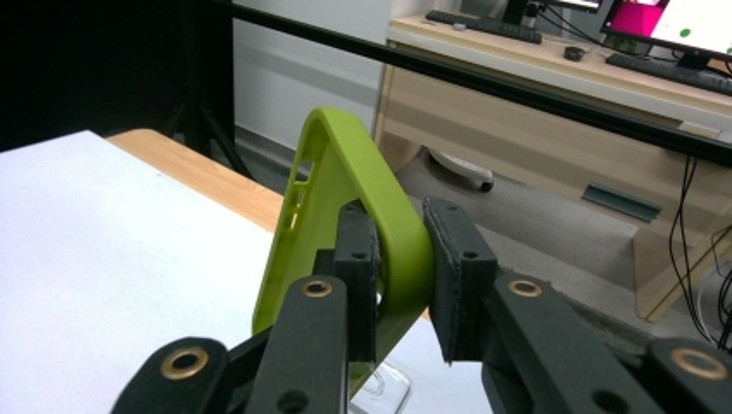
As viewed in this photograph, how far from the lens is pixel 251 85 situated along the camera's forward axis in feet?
5.840

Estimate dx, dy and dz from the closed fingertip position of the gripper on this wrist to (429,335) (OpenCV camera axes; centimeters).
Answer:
(5.9, 12.6, 28.0)

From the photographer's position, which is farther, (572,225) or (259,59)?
(572,225)

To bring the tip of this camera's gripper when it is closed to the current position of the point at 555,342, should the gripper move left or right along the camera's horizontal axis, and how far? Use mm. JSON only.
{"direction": "right", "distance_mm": 20}

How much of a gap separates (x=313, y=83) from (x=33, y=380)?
145.7 centimetres

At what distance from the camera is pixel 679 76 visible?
1.141 metres

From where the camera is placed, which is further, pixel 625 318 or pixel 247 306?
pixel 625 318

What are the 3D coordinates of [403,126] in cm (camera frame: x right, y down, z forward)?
(15.7, -32.6, 151.2)

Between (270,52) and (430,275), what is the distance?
1755mm

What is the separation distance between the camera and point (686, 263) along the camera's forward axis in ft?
3.917

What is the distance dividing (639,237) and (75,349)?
2.045 m

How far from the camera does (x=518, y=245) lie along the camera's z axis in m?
1.621

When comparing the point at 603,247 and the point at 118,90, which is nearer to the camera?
the point at 118,90

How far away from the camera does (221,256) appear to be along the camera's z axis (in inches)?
17.38

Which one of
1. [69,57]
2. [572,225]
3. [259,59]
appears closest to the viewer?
[69,57]

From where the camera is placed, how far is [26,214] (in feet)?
1.475

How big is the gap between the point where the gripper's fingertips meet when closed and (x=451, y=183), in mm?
1921

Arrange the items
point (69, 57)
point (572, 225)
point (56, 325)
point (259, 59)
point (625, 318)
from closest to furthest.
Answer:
point (56, 325) → point (69, 57) → point (625, 318) → point (259, 59) → point (572, 225)

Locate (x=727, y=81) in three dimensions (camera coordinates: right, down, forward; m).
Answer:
(1.101, -0.381, 1.130)

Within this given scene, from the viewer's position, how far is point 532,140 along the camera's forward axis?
127.2 cm

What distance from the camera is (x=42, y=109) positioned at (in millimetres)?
1194

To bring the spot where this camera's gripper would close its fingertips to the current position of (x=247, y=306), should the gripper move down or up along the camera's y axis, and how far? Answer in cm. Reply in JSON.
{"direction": "down", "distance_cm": 9.5}

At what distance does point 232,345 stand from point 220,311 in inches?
1.74

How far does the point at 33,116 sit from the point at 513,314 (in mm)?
1581

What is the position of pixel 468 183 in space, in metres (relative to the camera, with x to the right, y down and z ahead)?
(0.558, -0.127, 2.000)

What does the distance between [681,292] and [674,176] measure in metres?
0.430

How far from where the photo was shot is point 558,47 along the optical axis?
4.364 ft
